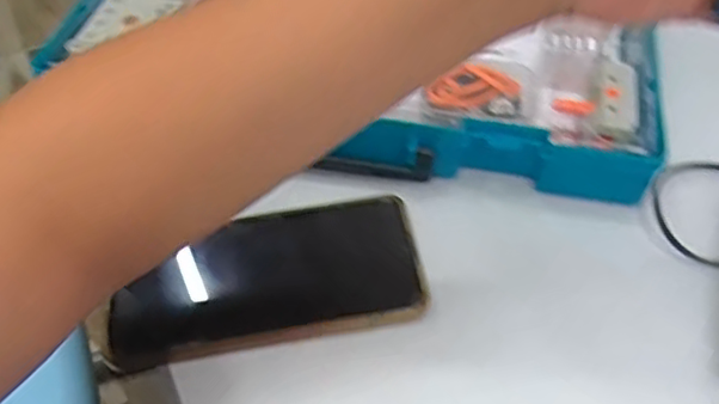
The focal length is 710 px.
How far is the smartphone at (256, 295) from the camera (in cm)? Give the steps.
Edge pixels: (87, 319), (417, 257)
True size across the view ≈ 17.1 cm
Apparent size = √((417 - 87)² + (319 - 257)²) = 336 px
Depth = focal length × true size / apparent size = 710 × 17.1 / 336 = 36.1 cm
